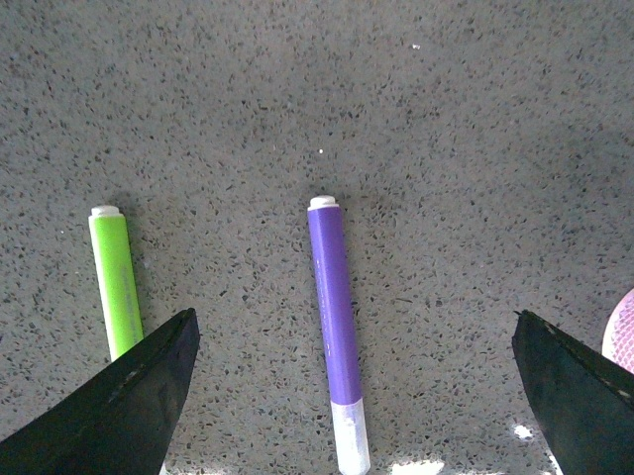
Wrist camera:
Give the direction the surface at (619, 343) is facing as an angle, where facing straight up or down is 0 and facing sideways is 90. 64°
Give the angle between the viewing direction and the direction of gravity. 2°
